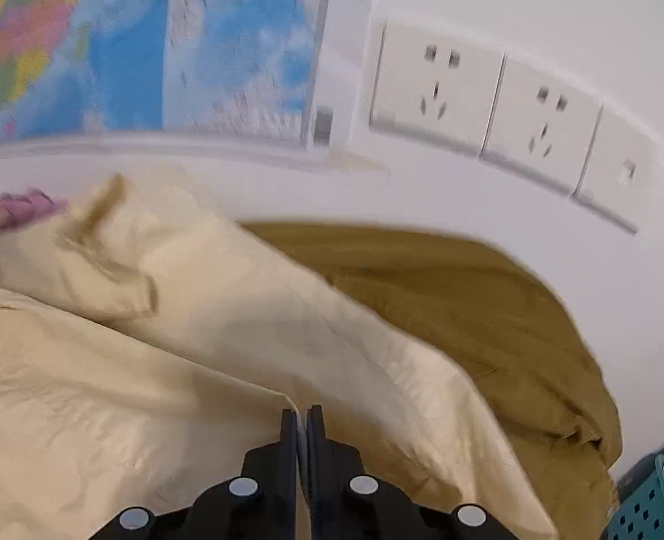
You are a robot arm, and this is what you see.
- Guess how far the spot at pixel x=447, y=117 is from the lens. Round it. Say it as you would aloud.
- twenty centimetres
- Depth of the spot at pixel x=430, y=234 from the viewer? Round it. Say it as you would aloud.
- twenty-five centimetres
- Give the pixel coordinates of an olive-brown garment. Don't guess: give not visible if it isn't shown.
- x=465, y=315
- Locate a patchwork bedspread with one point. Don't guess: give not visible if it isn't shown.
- not visible
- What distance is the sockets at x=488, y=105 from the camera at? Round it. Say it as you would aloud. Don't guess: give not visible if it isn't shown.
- nineteen centimetres
